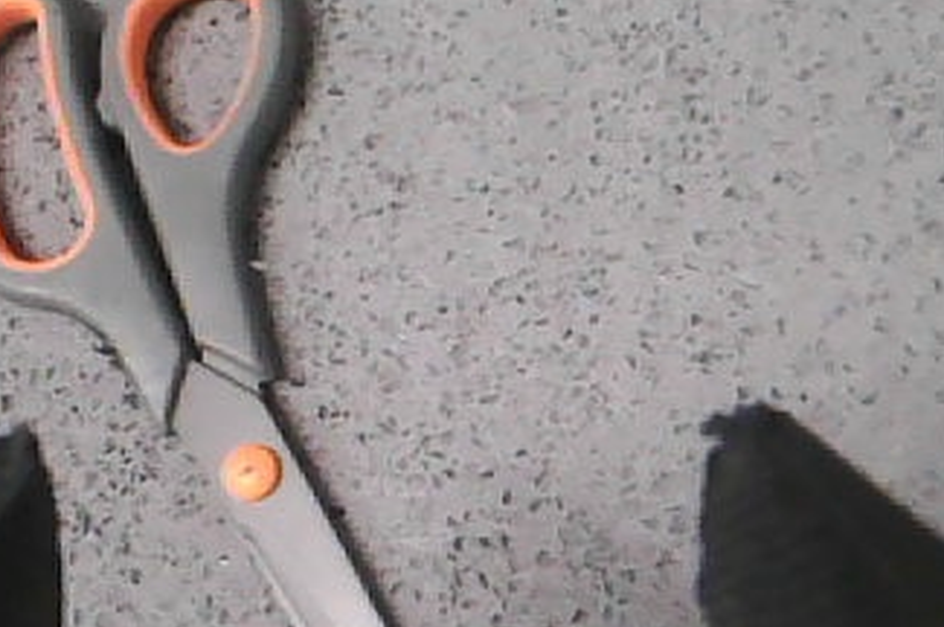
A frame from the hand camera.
The sideways correction needed to align the end effector with the scissors at [155, 271] is 4.2 cm to the left.
The forward offset of the scissors at [155, 271] from the gripper's fingertips along the gripper's pointing direction is 14.4 cm.
